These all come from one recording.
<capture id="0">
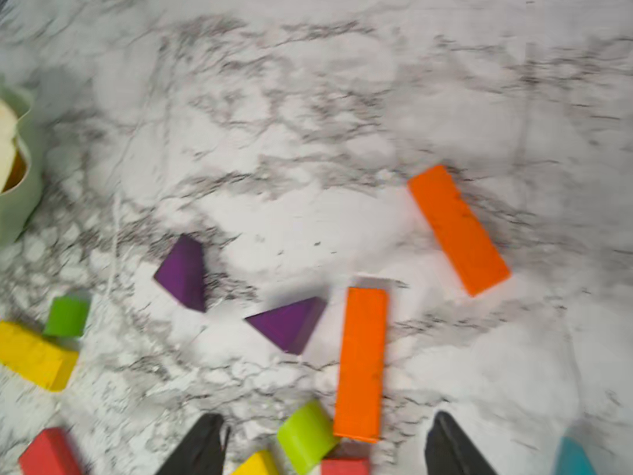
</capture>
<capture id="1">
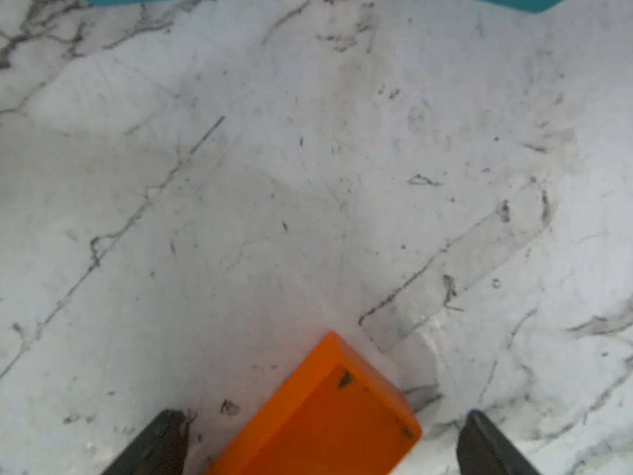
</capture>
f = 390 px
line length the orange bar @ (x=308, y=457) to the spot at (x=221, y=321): 34mm
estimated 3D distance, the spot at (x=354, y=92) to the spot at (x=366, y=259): 36mm
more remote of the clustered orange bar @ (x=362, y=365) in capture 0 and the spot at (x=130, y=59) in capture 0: the spot at (x=130, y=59) in capture 0
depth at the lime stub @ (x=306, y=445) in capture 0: 256mm
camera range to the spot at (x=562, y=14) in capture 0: 308mm
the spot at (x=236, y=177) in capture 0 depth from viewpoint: 356mm
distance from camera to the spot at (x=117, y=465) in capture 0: 308mm
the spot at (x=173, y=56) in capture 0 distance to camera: 436mm
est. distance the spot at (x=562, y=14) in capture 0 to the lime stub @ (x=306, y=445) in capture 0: 365mm
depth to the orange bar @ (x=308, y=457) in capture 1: 87mm
